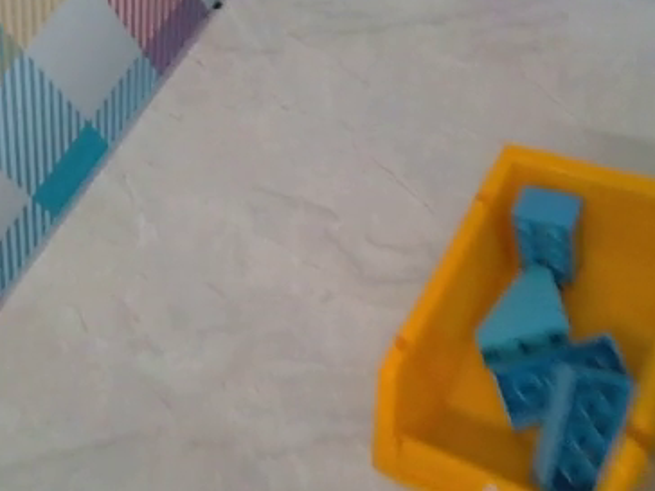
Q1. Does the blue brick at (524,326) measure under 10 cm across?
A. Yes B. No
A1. A

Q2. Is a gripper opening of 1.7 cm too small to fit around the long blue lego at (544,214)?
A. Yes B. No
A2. A

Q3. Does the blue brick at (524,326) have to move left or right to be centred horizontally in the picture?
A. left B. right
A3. A

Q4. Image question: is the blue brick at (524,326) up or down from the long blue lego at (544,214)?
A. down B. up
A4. A

